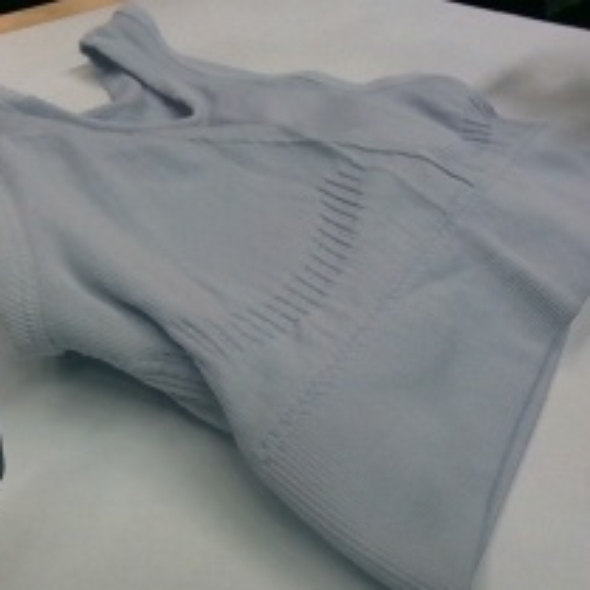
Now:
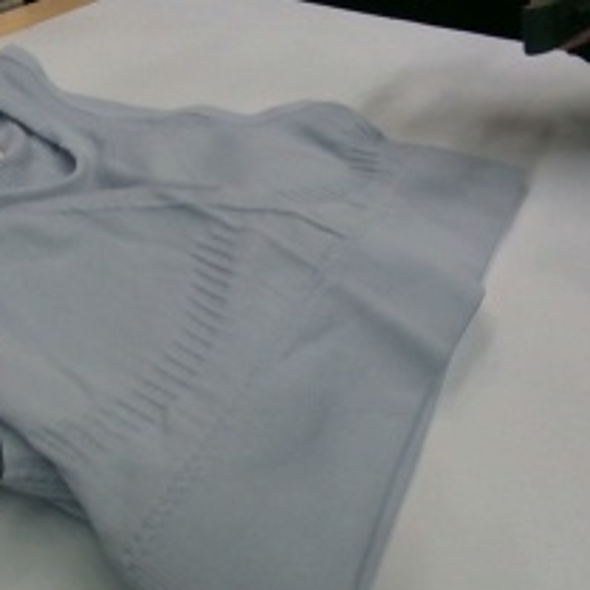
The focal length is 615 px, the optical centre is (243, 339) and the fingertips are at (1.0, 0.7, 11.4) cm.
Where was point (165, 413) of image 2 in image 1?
[297, 325]
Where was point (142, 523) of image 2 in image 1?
[279, 420]
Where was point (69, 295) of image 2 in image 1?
[197, 214]
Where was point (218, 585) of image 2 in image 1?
[352, 490]
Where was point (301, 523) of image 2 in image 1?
[430, 446]
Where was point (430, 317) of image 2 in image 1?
[559, 271]
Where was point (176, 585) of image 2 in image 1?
[311, 482]
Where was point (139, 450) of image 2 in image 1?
[274, 353]
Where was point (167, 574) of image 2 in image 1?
[304, 470]
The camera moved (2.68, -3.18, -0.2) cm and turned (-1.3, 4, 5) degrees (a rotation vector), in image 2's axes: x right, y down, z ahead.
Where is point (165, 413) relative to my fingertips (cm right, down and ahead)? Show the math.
Same point in image 1: (297, 325)
Lens distortion: small
Without the rotation = (297, 325) rotated by (1.3, -4, -5) degrees = (252, 308)
Shift in y = 308 - 413 = -105 px
Pixels from centre = 308 - 339 = -31 px
Depth = (focal length * move down - pixels from centre * move ahead) / shift = (615 * (-3.18) - (-31) * (-0.2)) / (-105) = (-1955.7 - 6.2) / (-105) = -1961.9 / (-105) = 18.7 cm
Right of the camera = (x - centre x) * depth / focal length = (165 - 243) * 18.7 / 615 = -2.4 cm
Down from the camera = (y - centre y) * depth / focal length = (413 - 339) * 18.7 / 615 = 2.3 cm
From the fingertips = (right, down, depth) - fingertips = (-2.4, 2.3, 18.7) - (1.0, 0.7, 11.4) = (-3.4, 1.6, 7.3) cm
Between the fingers? no
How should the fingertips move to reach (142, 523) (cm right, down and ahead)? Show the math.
Same point in image 1: (279, 420)
Lens distortion: small
Without the rotation = (279, 420) rotated by (1.3, -4, -5) degrees = (242, 404)
Shift in y = 404 - 523 = -119 px
Pixels from centre = 404 - 339 = 65 px
Depth = (focal length * move down - pixels from centre * move ahead) / shift = (615 * (-3.18) - 65 * (-0.2)) / (-119) = (-1955.7 - (-13)) / (-119) = -1942.7 / (-119) = 16.3 cm
Right of the camera = (x - centre x) * depth / focal length = (142 - 243) * 16.3 / 615 = -2.7 cm
Down from the camera = (y - centre y) * depth / focal length = (523 - 339) * 16.3 / 615 = 4.9 cm
From the fingertips = (right, down, depth) - fingertips = (-2.7, 4.9, 16.3) - (1.0, 0.7, 11.4) = (-3.7, 4.2, 4.9) cm
Between the fingers? no
